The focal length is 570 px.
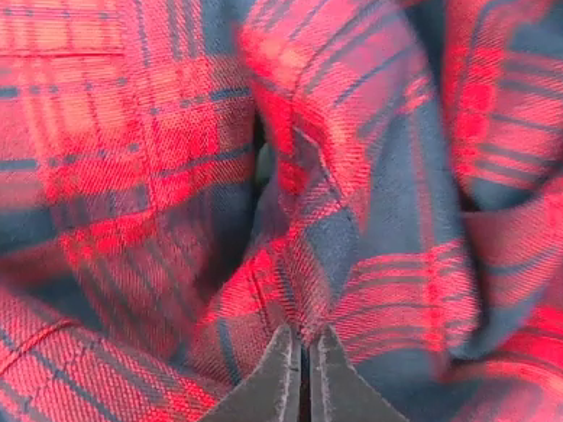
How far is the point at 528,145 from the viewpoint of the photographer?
190mm

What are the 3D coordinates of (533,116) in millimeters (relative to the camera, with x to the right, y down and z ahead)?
(84, -32, 189)

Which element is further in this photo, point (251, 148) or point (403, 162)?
point (251, 148)

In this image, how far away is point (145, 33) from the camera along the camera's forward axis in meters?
0.201

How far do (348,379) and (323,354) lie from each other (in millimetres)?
15

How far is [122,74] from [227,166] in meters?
0.048

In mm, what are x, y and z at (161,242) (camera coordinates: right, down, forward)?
(-44, 12, 213)

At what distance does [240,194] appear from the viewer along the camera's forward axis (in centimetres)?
21.9

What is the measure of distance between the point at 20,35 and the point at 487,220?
165 millimetres

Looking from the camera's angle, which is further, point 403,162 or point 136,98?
point 136,98

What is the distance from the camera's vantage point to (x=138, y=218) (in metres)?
0.210

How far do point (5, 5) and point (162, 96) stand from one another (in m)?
0.056

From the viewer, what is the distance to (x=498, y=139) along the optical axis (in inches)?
7.54

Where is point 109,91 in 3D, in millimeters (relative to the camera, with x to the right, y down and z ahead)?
(-58, -40, 200)

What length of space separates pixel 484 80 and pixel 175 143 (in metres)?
0.109

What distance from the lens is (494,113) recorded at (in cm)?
19.3

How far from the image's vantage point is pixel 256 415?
8.4 cm

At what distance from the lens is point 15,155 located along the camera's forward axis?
197 millimetres

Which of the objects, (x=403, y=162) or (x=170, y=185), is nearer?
(x=403, y=162)

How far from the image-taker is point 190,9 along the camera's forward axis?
0.202m
